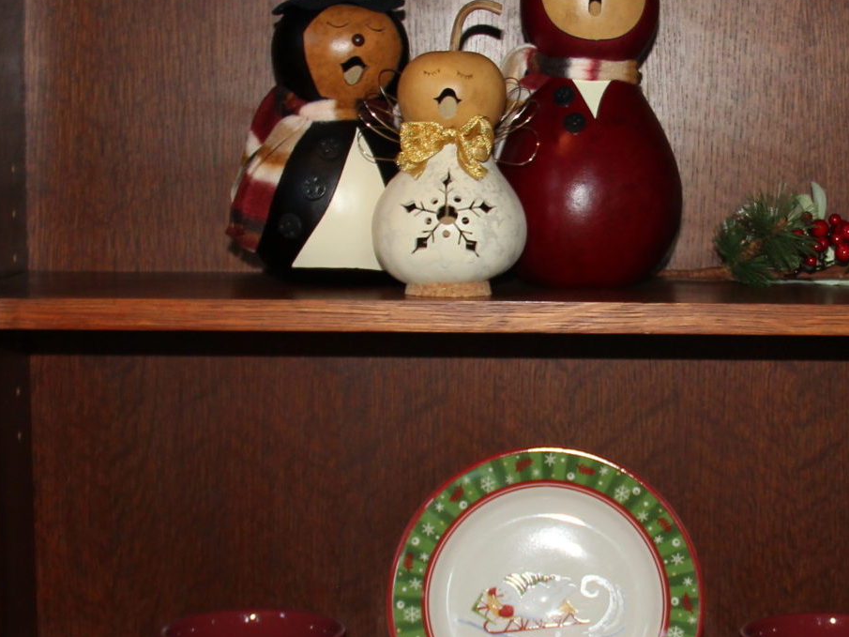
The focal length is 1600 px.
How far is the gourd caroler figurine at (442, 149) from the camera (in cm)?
115.1
